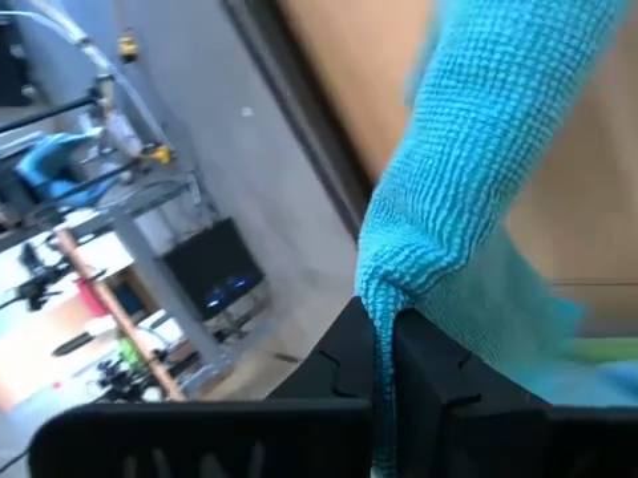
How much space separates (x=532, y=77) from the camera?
0.302 ft

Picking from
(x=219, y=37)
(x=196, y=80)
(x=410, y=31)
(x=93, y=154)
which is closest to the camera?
(x=410, y=31)

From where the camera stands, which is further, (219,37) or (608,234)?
(219,37)

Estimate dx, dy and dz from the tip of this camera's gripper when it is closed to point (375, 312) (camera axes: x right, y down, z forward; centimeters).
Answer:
(-0.5, -0.5, -1.8)

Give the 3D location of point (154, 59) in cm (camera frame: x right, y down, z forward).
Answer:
(-84.5, -93.2, 227.5)

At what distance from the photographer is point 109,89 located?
2842 millimetres

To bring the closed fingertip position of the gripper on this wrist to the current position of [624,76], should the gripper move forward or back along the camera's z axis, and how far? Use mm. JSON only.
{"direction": "forward", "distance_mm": 47}

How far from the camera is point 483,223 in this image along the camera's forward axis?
96 millimetres

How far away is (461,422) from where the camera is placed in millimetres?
54

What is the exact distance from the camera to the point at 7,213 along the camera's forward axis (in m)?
2.48

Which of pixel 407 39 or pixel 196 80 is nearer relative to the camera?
pixel 407 39

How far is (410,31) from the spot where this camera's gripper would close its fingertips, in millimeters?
166

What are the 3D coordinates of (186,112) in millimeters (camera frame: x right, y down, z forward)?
(-702, -678, 2342)

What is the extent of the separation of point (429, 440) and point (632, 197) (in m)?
0.17

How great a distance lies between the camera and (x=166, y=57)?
7.123 ft

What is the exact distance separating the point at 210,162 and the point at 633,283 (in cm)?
243.3

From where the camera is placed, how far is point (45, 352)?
2.73 m

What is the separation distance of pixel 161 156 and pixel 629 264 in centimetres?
296.5

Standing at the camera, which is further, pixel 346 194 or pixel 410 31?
pixel 346 194

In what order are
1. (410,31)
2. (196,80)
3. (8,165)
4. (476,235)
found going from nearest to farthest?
1. (476,235)
2. (410,31)
3. (196,80)
4. (8,165)

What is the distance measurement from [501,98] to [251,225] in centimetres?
245.1

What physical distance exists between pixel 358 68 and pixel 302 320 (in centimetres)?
255.7

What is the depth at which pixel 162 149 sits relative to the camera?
2836 mm

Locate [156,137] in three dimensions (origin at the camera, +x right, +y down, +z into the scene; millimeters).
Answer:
(-1052, -660, 2856)

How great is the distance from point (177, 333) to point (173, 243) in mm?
610

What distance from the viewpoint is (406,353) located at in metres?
0.08

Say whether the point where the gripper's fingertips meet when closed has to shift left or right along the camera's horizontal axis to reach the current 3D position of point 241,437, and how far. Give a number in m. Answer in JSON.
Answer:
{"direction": "left", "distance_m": 0.023}
